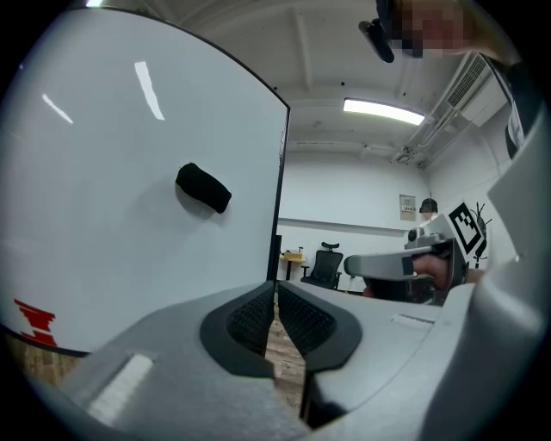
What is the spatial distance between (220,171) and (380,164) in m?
3.504

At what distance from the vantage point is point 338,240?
2.517 m

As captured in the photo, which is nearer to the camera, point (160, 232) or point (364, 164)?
point (160, 232)

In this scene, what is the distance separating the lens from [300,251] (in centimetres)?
258.2

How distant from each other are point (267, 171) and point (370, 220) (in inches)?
110.29

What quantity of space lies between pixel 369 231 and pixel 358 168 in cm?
141.4

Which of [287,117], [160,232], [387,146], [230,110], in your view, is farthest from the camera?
[387,146]

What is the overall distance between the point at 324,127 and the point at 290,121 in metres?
0.715

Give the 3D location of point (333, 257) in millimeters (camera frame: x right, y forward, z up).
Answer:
(1098, 2290, -726)

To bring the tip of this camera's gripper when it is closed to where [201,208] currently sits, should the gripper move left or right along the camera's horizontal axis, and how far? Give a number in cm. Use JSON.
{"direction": "left", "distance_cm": 17.3}

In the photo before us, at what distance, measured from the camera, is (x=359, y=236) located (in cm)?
240.4

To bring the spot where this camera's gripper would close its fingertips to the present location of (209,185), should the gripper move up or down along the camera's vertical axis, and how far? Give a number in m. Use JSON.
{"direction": "up", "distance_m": 0.121}

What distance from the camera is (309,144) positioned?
2601mm

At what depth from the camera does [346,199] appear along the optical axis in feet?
8.371

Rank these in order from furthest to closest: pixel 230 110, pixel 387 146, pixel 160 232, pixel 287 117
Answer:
1. pixel 387 146
2. pixel 287 117
3. pixel 230 110
4. pixel 160 232

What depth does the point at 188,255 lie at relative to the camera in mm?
242

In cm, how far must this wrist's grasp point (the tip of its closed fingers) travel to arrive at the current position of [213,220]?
23.9

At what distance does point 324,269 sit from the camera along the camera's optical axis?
220.4 cm

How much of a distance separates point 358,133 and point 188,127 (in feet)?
10.816

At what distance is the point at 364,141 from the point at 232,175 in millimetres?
3156

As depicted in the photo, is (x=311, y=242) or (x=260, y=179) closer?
(x=260, y=179)

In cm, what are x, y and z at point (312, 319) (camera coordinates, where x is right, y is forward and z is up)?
(2.2, 6.5, -6.1)

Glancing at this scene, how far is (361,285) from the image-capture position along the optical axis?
2.265 m

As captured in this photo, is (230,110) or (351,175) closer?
(230,110)

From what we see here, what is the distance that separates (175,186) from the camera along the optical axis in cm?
22.0

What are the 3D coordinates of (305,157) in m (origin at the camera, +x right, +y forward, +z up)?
(0.710, 2.912, 1.486)

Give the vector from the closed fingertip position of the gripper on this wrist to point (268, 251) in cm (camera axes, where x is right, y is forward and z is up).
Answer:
(-3.3, 31.6, -5.7)
